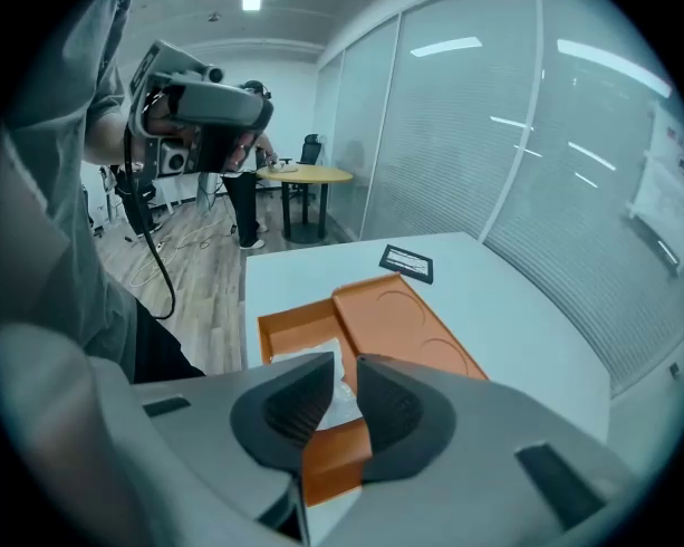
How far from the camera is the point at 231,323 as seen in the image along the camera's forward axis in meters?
1.09

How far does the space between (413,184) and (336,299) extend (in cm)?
114.3

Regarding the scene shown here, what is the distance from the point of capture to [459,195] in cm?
77.2

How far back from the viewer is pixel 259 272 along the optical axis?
386 millimetres

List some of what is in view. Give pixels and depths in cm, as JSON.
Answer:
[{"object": "box", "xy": [289, 320], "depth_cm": 27.0}, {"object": "lid", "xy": [404, 320], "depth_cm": 24.6}, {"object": "card", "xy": [407, 261], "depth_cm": 47.3}]

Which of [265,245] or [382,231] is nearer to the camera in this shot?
[382,231]

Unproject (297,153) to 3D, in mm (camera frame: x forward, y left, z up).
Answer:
(2767, 862, 2298)

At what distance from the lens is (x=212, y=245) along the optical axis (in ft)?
5.63

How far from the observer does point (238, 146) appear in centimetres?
12.1

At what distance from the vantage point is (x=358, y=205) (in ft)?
5.68

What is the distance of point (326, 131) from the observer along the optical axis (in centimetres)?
208.3

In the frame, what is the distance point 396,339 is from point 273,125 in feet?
11.94

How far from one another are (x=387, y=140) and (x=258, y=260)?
139.7 cm

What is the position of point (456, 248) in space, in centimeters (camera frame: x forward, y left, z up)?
(61.1, -47.3, 10.2)

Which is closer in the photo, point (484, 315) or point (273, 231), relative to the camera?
point (484, 315)

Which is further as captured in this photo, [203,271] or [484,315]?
[203,271]

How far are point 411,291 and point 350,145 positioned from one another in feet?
6.47

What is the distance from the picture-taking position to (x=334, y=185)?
2.21 m
